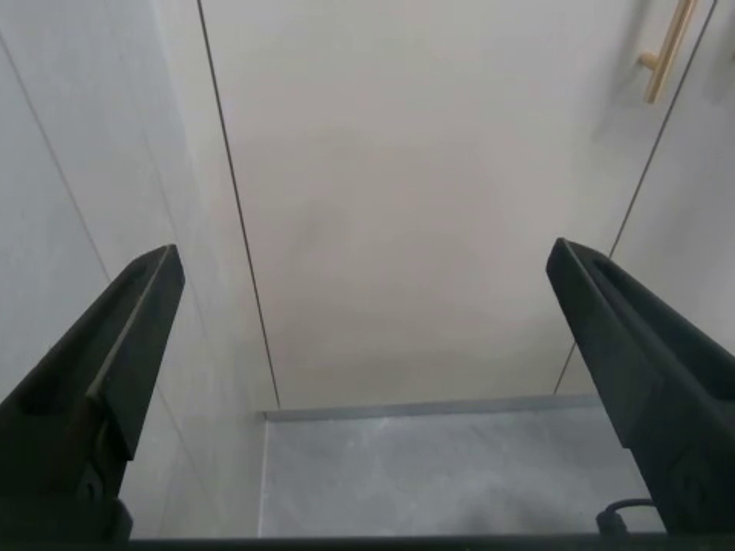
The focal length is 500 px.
Input: Need depth of point (271,152) from the camera.
Output: From the lens, point (271,152) is about 17.3 inches away.
Input: Depth estimate for point (352,81), please.
Output: Seen from the camera, point (352,81) lies at a depth of 15.9 inches.
Input: How far is point (392,164) beyond point (371,48) as seen from the camera?
Output: Relative to the camera, point (392,164) is deeper than point (371,48) by 2.9 inches.
Input: Measure how far point (352,81) and point (265,306) are from each other.
Output: Point (352,81) and point (265,306) sit about 10.6 inches from each other.
Input: So how far is point (271,152) from point (371,48)?
Output: Measured point to point, point (271,152) and point (371,48) are 4.7 inches apart.
Input: What is the distance between the camera and point (435,316)?
Output: By my estimate, point (435,316) is 23.8 inches from the camera.
Input: Need depth of point (424,475) from the camera.
Output: Looking through the camera, point (424,475) is about 28.9 inches away.
